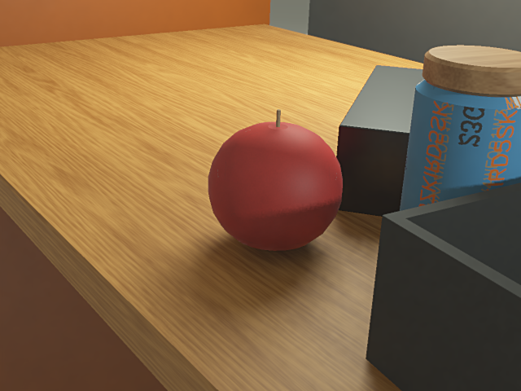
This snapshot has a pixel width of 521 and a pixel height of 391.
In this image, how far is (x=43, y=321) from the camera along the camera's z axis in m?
1.14

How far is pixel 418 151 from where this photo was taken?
1.200 ft

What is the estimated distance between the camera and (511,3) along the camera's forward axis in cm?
94.6

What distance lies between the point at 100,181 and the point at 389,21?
0.77m

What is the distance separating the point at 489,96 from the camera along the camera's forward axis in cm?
33.7

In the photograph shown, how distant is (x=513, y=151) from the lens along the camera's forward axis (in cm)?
34.6

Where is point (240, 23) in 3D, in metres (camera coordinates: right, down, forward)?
(-0.035, -0.303, 1.178)

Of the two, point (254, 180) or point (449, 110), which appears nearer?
point (449, 110)

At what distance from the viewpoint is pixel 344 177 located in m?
0.46

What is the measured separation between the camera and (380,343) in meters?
0.30

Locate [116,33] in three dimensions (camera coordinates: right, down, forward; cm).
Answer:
(-22.4, -25.2, 104.6)

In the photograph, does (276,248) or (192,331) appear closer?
(192,331)

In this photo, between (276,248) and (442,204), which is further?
(276,248)

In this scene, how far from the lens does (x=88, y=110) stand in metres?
0.68

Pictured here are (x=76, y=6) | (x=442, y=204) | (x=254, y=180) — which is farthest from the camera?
(x=76, y=6)

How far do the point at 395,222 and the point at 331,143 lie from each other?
1.084ft

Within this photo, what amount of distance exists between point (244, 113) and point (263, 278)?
330 millimetres

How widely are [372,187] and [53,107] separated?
372 mm

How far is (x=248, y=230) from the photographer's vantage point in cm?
38.3

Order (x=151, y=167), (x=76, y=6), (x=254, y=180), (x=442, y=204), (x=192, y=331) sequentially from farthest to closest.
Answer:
(x=76, y=6), (x=151, y=167), (x=254, y=180), (x=192, y=331), (x=442, y=204)

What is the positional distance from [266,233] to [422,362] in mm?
128

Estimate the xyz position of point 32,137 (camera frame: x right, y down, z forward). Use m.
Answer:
(-0.203, -0.052, 0.594)

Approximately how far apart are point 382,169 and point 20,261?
2.599ft
